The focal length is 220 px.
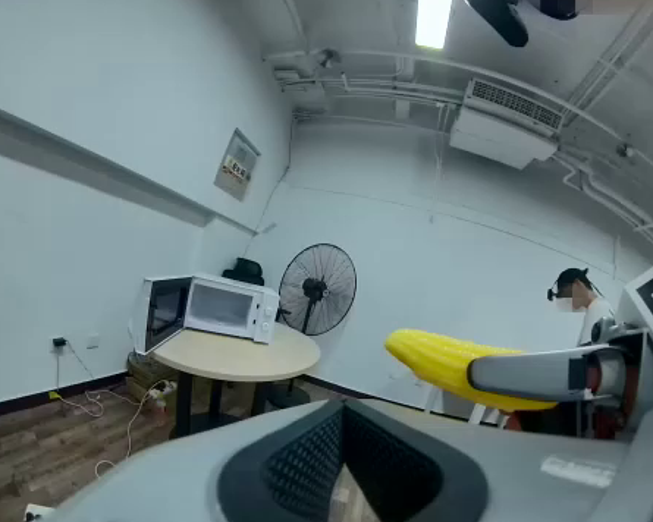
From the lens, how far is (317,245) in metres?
1.823

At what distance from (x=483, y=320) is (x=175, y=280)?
2.491 metres

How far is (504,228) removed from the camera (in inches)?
78.28

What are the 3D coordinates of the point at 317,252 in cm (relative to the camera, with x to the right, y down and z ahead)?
(-7.4, -6.9, 185.5)

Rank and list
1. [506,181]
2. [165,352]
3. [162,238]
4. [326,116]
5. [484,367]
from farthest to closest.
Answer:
[326,116] → [506,181] → [162,238] → [165,352] → [484,367]

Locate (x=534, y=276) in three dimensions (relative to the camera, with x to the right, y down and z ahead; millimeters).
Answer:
(2219, 88, 1826)

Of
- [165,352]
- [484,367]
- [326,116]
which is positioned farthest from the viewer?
[326,116]

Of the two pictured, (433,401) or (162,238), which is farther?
(433,401)

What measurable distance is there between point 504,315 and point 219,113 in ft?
10.456

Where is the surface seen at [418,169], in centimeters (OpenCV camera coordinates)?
(100.0, -103.5, 229.4)

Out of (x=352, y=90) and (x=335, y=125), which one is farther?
(x=335, y=125)

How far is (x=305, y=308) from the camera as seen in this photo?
1895 mm

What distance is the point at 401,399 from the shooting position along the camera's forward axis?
1952 millimetres

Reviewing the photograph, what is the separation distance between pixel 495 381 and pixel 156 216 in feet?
6.410

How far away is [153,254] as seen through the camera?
146.1cm

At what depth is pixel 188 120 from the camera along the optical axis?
1.337 metres

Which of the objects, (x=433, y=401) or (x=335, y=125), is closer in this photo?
(x=433, y=401)

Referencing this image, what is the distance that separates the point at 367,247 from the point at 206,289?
1.643m

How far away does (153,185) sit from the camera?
1339 mm

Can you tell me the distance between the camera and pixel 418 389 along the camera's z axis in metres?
1.927

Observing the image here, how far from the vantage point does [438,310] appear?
2007 millimetres

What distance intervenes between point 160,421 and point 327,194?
253.8 centimetres

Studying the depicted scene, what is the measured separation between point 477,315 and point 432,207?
3.996 ft
